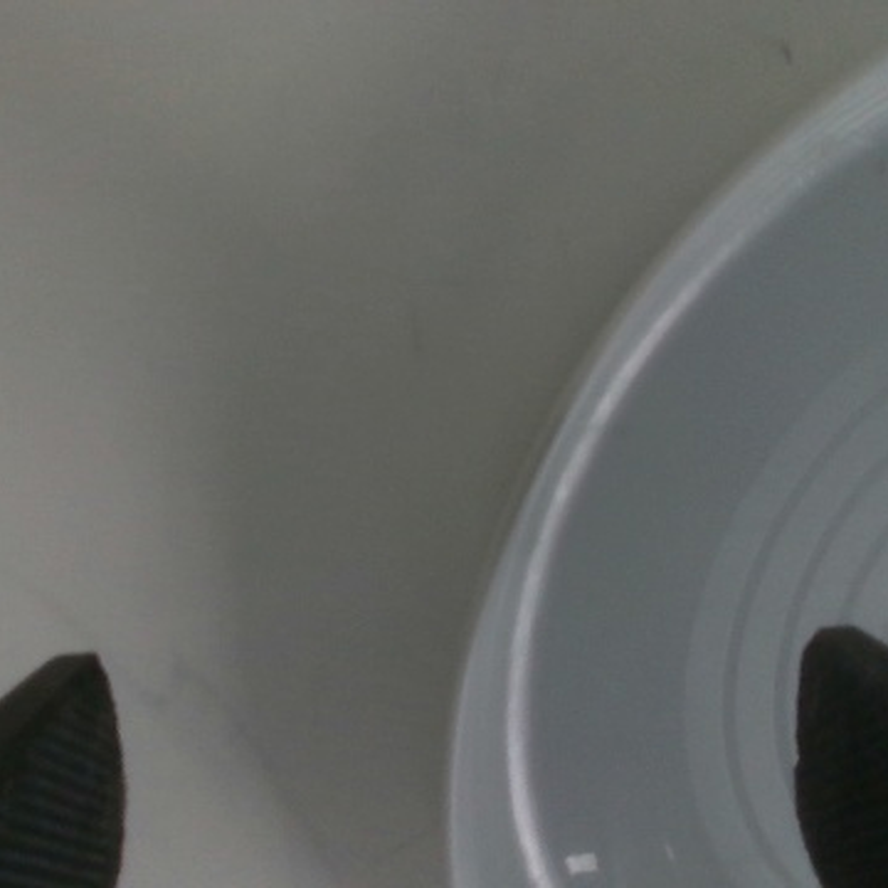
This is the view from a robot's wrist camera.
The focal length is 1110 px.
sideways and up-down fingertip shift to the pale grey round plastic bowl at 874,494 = 2.1 inches right, 0.4 inches up
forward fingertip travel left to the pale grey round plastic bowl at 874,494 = 1.3 inches
